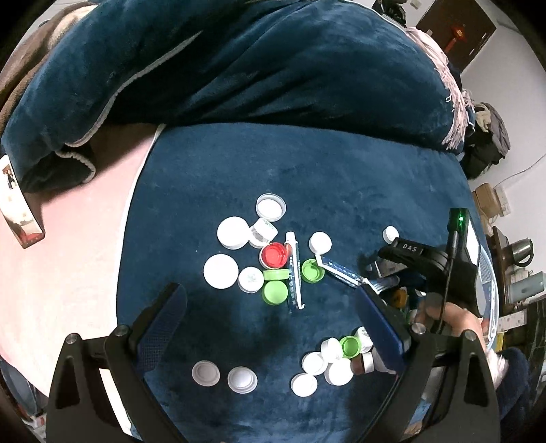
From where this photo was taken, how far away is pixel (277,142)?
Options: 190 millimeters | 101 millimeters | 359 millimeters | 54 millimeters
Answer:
359 millimeters
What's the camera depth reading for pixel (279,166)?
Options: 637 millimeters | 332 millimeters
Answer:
332 millimeters
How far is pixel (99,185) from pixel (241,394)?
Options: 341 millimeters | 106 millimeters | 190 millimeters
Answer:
341 millimeters
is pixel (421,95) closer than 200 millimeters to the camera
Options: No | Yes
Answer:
No
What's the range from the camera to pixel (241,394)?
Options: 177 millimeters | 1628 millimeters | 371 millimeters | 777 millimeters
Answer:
177 millimeters
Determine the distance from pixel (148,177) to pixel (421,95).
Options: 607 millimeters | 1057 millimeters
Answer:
607 millimeters
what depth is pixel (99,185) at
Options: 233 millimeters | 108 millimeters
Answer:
233 millimeters
